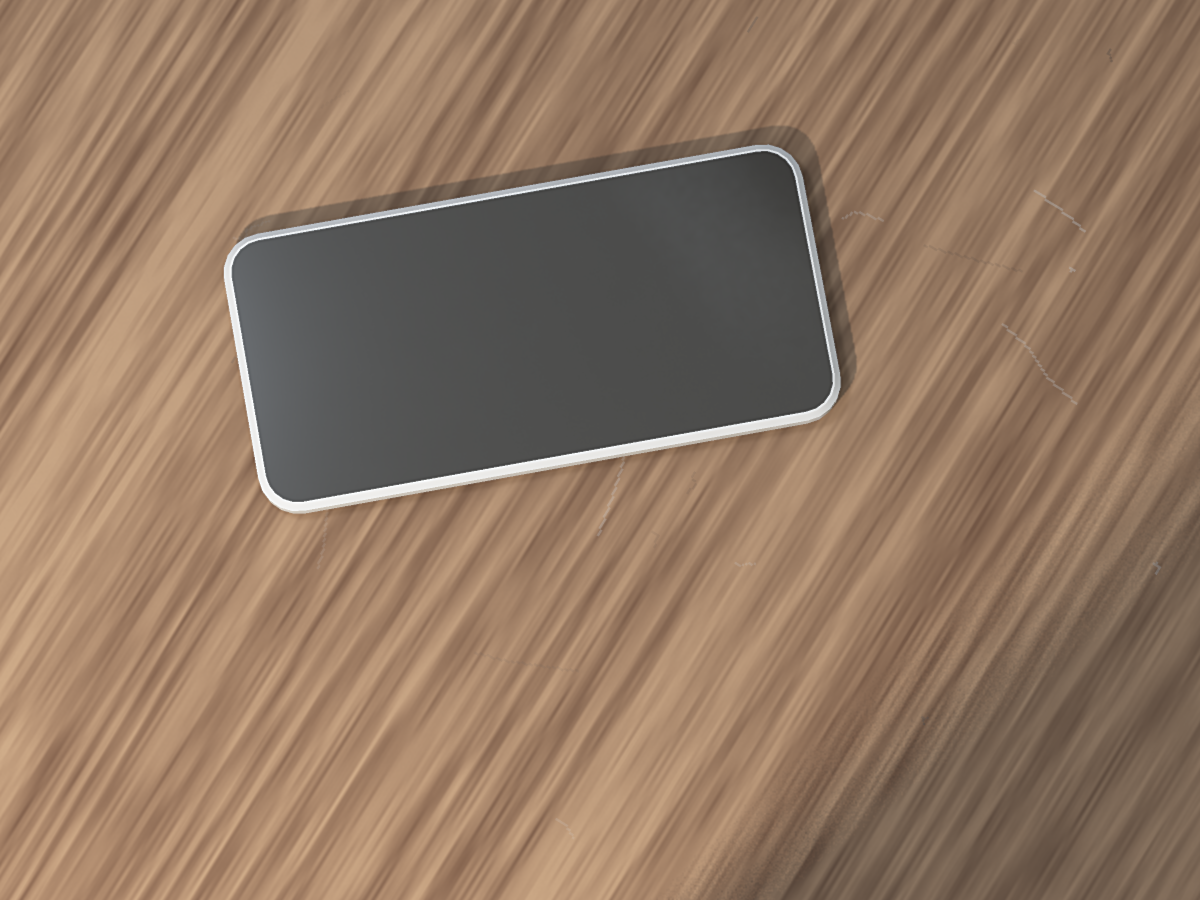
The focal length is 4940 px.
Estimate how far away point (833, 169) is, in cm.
125.1
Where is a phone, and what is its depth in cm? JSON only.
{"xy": [531, 329], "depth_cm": 123.7}
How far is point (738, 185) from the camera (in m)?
1.242
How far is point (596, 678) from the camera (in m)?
1.232
